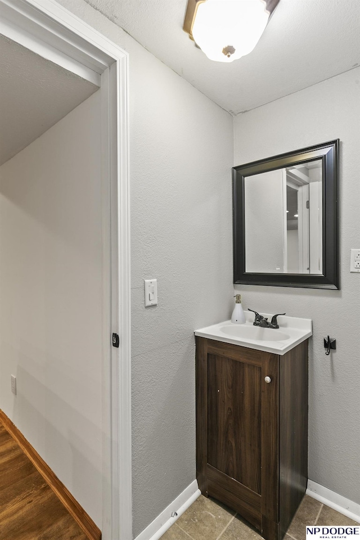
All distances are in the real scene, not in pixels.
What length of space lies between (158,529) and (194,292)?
1.16 metres

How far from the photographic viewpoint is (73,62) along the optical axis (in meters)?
1.18

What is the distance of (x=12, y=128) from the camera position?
165 centimetres

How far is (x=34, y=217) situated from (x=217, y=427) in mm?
1668

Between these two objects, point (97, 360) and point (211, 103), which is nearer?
point (97, 360)

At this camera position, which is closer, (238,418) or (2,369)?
(238,418)

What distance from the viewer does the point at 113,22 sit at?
1.22 meters

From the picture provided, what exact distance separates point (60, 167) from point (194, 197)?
76 centimetres

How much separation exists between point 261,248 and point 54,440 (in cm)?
170

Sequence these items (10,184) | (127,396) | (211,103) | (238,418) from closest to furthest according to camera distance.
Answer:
(127,396) < (238,418) < (211,103) < (10,184)

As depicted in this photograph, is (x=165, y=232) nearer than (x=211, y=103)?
Yes

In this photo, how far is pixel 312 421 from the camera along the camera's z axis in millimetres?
1660

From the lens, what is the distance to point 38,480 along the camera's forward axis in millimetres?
1747

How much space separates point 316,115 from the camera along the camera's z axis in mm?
1638

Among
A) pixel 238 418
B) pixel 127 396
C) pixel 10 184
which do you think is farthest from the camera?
pixel 10 184

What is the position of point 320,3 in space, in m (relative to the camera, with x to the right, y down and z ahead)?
(0.55, -1.04, 1.13)

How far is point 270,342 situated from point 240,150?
1.29 metres

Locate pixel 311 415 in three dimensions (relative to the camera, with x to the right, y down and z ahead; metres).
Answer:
(0.76, 0.83, 1.66)

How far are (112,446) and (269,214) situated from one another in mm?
1524

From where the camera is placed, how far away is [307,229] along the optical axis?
1674 millimetres

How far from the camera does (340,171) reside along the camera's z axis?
1.56m

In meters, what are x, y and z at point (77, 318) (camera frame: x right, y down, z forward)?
(-0.53, 0.25, 1.50)

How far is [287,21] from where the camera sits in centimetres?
121
